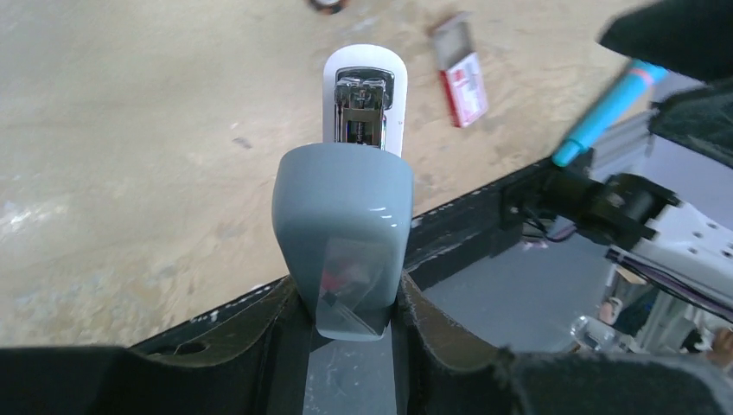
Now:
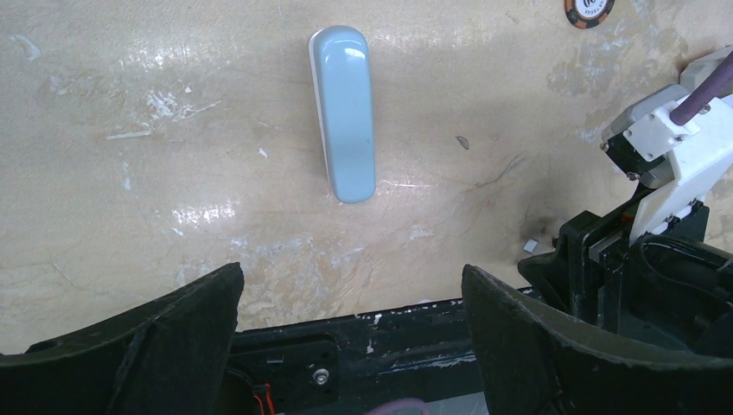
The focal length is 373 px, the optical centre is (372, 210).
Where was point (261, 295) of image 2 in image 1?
[78, 335]
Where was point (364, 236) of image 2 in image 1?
[171, 251]
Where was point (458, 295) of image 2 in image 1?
[287, 272]
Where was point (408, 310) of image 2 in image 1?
[242, 299]
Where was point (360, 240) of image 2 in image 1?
[168, 256]
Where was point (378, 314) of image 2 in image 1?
[213, 311]
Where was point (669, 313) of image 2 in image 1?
moved
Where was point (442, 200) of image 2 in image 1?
[242, 198]
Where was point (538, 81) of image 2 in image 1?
[301, 71]
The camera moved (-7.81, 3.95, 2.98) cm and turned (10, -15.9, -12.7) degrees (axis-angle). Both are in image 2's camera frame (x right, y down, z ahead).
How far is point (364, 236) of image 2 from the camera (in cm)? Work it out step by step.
In image 1: (171, 251)
Lens distortion: small
Without the rotation = (171, 251) rotated by (-10, 15.9, 12.7) degrees = (276, 279)
Disparity in x = 276 − 364 = -88 px
Pixels from centre = 276 − 372 = -96 px
Depth = (focal length × move right − pixels from centre × move ahead) / disparity = (373 × (-7.81) − (-96) × 2.98) / (-88) = (-2913.13 − (-286.08)) / (-88) = -2627.05 / (-88) = 29.9 cm
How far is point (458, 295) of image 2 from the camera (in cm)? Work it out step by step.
In image 1: (287, 272)
Lens distortion: small
Without the rotation = (287, 272) rotated by (-10, 15.9, 12.7) degrees = (371, 329)
Disparity in x = 371 − 458 = -87 px
Pixels from centre = 371 − 372 = -1 px
Depth = (focal length × move right − pixels from centre × move ahead) / disparity = (373 × (-7.81) − (-1) × 2.98) / (-87) = (-2913.13 − (-2.98)) / (-87) = -2910.15 / (-87) = 33.5 cm
